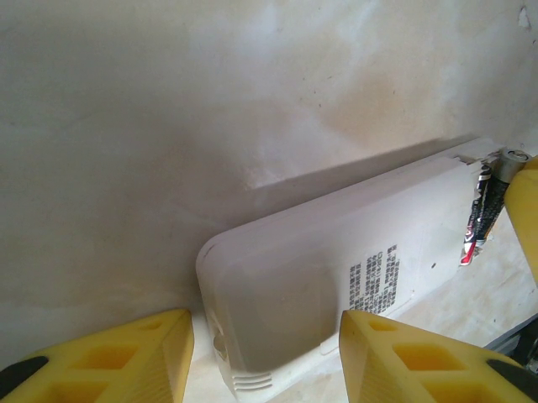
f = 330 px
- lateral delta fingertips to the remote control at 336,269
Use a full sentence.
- The lateral offset of the remote control at 336,269 from the gripper fingertips is 1.9 cm to the right.
